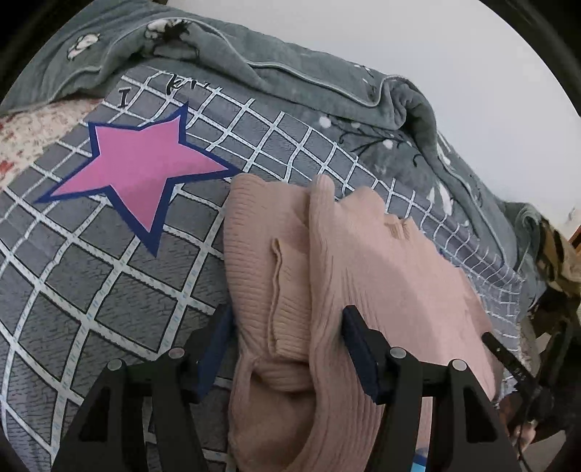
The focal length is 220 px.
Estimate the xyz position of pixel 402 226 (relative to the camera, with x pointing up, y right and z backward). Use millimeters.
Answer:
(35, 156, -273)

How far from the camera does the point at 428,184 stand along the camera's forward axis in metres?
0.328

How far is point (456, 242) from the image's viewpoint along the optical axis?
0.354 meters

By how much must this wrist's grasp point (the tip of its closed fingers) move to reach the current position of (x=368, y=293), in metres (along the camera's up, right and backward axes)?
(0.008, 0.054, -0.007)

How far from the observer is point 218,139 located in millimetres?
214

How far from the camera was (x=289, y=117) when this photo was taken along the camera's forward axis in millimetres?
251

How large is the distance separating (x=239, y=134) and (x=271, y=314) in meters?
0.214

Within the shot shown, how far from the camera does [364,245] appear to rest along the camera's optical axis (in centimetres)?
18.1

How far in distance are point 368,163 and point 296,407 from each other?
1.099 feet

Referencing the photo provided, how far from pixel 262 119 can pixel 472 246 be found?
460mm

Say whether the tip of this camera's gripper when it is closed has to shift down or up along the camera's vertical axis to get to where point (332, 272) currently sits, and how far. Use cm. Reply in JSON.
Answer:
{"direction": "up", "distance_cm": 2.4}

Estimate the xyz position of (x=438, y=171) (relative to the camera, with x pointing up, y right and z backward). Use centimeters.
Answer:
(15.6, 29.2, -33.7)

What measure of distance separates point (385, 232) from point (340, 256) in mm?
125

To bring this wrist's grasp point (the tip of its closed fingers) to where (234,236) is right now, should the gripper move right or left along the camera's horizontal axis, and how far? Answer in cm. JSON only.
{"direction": "left", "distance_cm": 3.0}

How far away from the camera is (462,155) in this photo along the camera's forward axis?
57.9 cm

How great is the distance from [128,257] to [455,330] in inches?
11.43

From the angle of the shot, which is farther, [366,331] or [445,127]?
[445,127]

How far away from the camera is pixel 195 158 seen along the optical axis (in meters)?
0.177

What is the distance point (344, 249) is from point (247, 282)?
73mm

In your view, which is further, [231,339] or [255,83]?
[255,83]

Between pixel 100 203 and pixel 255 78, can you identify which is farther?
pixel 255 78

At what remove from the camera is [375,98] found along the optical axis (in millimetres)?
288

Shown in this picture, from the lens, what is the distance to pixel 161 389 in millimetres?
53

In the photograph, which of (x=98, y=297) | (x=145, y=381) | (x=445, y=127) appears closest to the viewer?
(x=145, y=381)

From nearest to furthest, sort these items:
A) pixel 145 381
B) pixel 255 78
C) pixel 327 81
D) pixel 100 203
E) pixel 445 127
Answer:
pixel 145 381, pixel 100 203, pixel 255 78, pixel 327 81, pixel 445 127

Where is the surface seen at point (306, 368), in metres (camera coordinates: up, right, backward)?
(-0.054, 0.009, -0.094)

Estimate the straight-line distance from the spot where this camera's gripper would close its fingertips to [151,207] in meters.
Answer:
0.114
